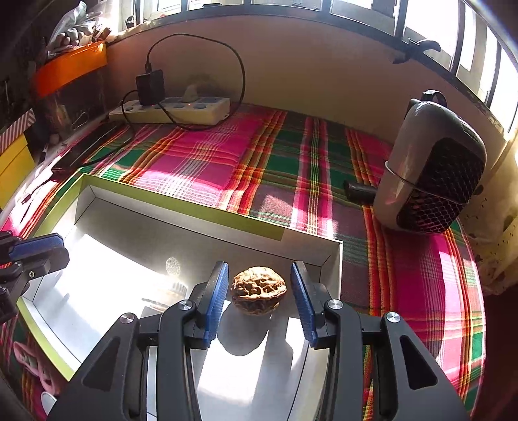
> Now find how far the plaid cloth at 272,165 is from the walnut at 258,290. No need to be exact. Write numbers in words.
Sixteen centimetres.
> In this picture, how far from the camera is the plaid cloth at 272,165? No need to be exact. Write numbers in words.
Twenty-two centimetres.
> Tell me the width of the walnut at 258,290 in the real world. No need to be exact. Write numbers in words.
Three centimetres.
